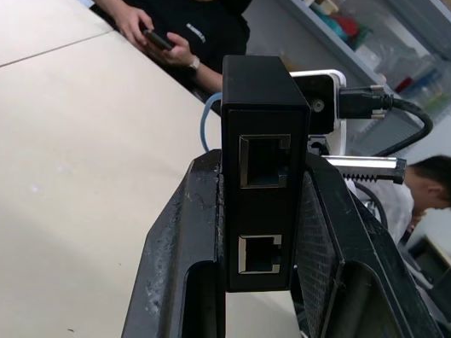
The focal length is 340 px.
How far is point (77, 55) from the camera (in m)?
0.448
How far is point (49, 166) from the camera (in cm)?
26.9
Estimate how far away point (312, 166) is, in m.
0.082
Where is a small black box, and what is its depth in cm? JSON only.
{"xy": [266, 111], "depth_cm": 7.7}
